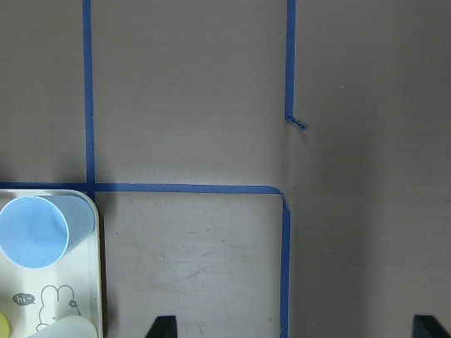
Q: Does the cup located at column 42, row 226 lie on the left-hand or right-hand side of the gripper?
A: Left.
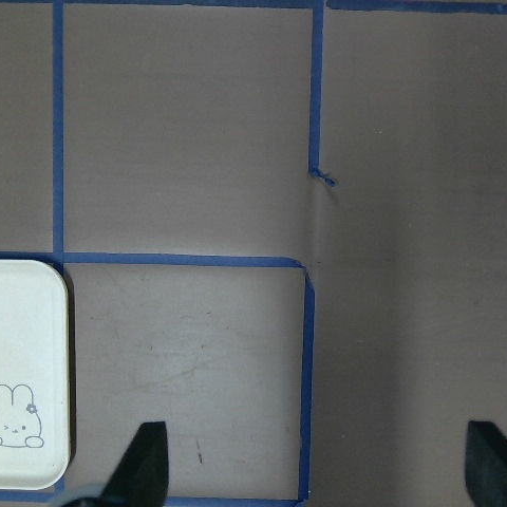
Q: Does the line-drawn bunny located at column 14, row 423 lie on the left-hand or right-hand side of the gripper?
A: Left.
